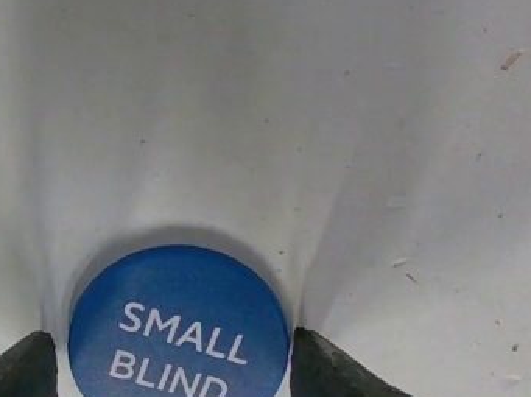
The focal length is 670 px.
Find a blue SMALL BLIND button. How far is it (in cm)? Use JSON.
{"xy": [176, 329], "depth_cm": 14.4}
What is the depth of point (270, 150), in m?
0.132
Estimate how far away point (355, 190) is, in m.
0.135
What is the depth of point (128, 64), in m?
0.126
